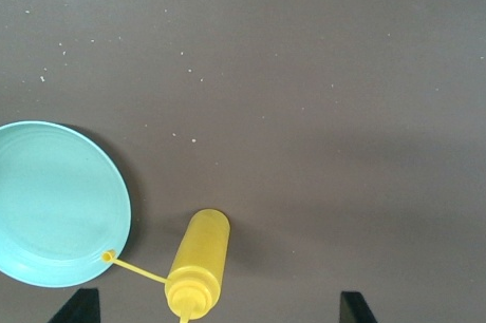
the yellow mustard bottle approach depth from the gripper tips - 6.6 inches
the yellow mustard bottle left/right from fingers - left by 1.4 inches
